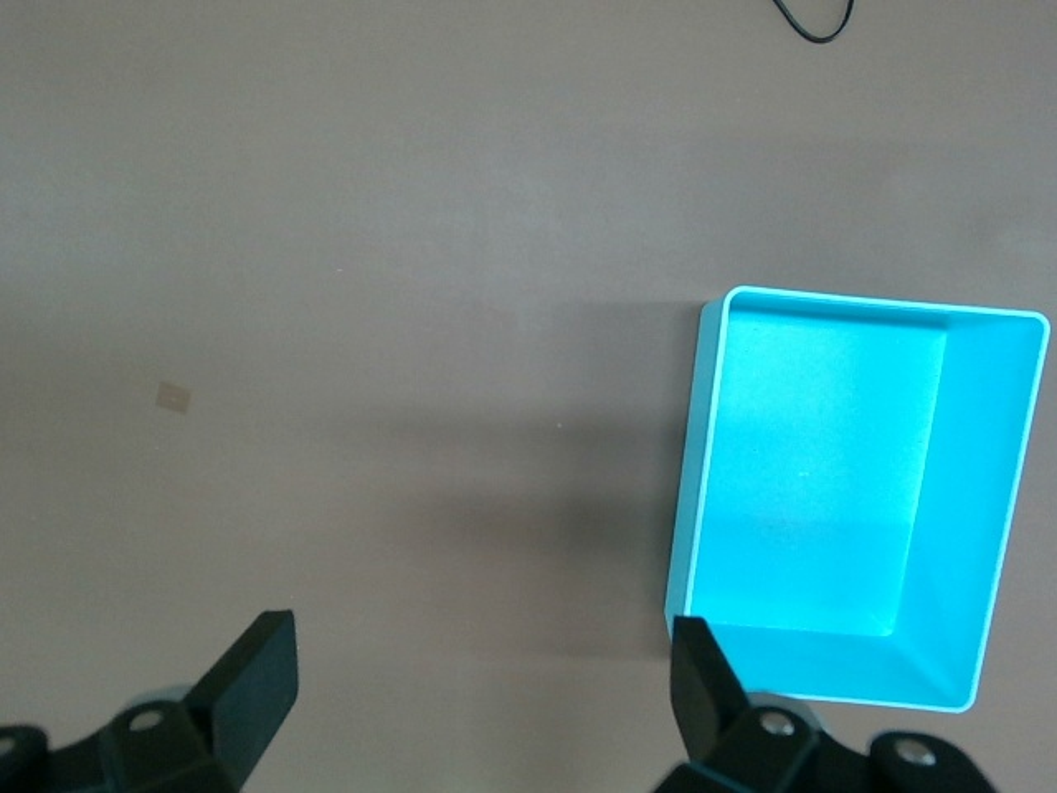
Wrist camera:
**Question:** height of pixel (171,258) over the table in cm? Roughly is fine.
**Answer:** Roughly 0 centimeters.

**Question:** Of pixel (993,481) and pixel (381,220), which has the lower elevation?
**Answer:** Pixel (381,220).

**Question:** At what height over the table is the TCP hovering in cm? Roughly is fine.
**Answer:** Roughly 42 centimeters.

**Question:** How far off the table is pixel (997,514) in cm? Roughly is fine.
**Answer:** Roughly 9 centimeters.

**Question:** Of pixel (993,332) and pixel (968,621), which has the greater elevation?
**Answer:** Pixel (968,621).

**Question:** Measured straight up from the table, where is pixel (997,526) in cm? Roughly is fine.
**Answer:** Roughly 9 centimeters.

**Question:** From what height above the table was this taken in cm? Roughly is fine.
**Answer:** Roughly 57 centimeters.

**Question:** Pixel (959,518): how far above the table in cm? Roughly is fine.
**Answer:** Roughly 5 centimeters.

